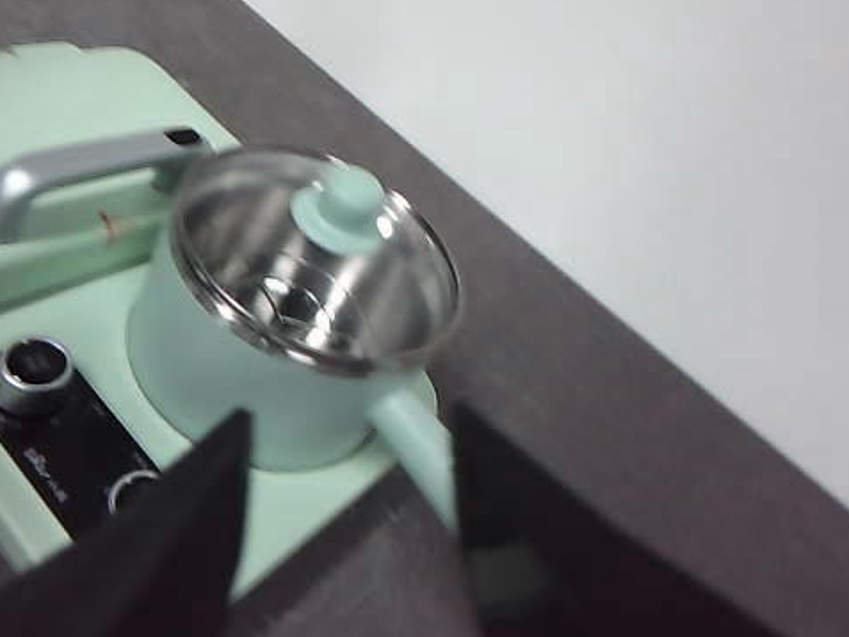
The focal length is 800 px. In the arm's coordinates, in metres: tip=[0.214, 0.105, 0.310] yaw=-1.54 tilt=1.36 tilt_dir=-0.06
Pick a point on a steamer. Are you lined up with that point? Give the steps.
Steamer: at (210, 351)
Spot straight below the gripper: below the image
Offset right in the image ≈ 0.001 m
Offset up in the image ≈ 0.188 m
Image right, in the arm's axes = (cos(yaw), sin(yaw)) = (cos(-1.54), sin(-1.54)) = (0.031, -1.000)
Image up, in the arm's axes = (-sin(yaw), cos(yaw)) = (1.000, 0.031)
Move = offset right * image right + offset up * image up = 0.001 * (0.031, -1.000) + 0.188 * (1.000, 0.031) = (0.188, 0.005) m
Target = tip + move = (0.214, 0.105) + (0.188, 0.005) = (0.402, 0.110) m
Length of the move = sqrt(0.188^2 + 0.005^2) = 0.188 m
Lined up (within 0.02 m)? 0.188 >= 0.02, so no
